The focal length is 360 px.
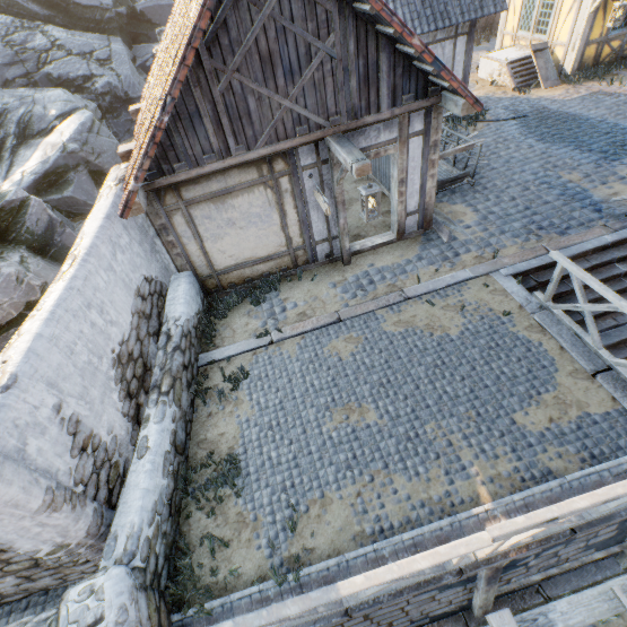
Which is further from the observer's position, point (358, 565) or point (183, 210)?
point (183, 210)

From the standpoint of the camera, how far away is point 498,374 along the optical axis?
20.0 feet

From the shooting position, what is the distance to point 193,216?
6830 millimetres

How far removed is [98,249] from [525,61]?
1613 cm

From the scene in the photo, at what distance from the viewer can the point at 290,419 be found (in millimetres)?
6064

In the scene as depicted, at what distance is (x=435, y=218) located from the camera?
8.94m

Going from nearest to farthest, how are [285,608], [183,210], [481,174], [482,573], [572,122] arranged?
[285,608], [482,573], [183,210], [481,174], [572,122]

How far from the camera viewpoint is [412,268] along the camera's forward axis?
805cm

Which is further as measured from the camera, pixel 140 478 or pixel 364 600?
pixel 140 478

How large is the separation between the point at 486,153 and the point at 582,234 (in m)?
4.30

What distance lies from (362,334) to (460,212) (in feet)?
14.7

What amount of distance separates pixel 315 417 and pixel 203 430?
1938mm

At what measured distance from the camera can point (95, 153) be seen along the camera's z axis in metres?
12.4

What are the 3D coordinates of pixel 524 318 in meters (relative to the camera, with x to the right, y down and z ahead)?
(3.80, 0.07, 6.75)

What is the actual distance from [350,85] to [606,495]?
627 centimetres

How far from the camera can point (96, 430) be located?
178 inches

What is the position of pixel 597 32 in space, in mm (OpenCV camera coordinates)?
(9499, -9470, 12444)

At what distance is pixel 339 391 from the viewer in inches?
248

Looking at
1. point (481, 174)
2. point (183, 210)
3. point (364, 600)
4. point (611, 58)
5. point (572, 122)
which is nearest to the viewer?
point (364, 600)

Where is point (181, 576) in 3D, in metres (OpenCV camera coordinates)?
(-1.71, 3.39, 4.66)

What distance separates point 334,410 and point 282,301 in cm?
287

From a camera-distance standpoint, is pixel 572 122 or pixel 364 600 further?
pixel 572 122

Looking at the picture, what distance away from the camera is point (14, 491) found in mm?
3208
